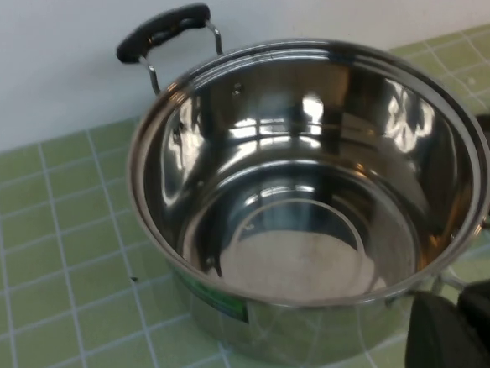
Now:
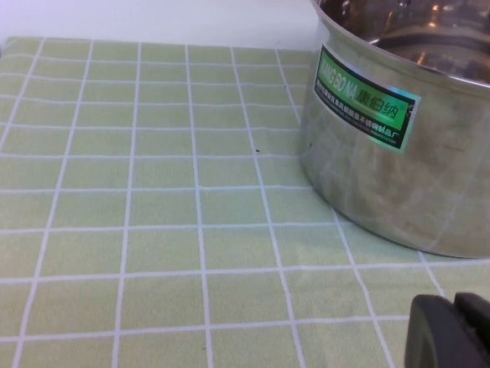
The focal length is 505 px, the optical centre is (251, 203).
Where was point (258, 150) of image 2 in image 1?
[135, 279]
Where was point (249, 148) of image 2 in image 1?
[127, 278]
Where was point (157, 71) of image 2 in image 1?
[15, 194]
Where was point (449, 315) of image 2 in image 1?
on the gripper
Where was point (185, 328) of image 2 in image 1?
out of view
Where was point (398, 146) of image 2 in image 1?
[247, 322]
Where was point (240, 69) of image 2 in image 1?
[101, 160]
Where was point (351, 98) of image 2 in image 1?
[193, 281]
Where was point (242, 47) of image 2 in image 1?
[99, 125]
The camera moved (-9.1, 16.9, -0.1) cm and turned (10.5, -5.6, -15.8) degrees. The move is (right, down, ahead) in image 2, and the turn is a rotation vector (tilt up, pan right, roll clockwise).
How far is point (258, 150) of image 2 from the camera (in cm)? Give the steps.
In image 1: (135, 279)
Lens distortion: small
Without the rotation = (135, 279) rotated by (-10.5, 5.6, 15.8) degrees = (153, 345)
Shift in y = 345 - 150 = 195 px
Pixels from centre = 345 - 203 = 142 px
Depth = (focal length * move down - pixels from centre * move ahead) / shift = (505 * 16.9 - 142 * (-0.1)) / 195 = (8534.5 - (-14.2)) / 195 = 8548.7 / 195 = 43.8 cm
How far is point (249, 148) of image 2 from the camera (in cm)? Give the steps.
In image 1: (127, 278)
Lens distortion: small
Without the rotation = (127, 278) rotated by (-10.5, 5.6, 15.8) degrees = (145, 341)
Shift in y = 341 - 148 = 193 px
Pixels from centre = 341 - 203 = 138 px
Depth = (focal length * move down - pixels from centre * move ahead) / shift = (505 * 16.9 - 138 * (-0.1)) / 193 = (8534.5 - (-13.8)) / 193 = 8548.3 / 193 = 44.3 cm
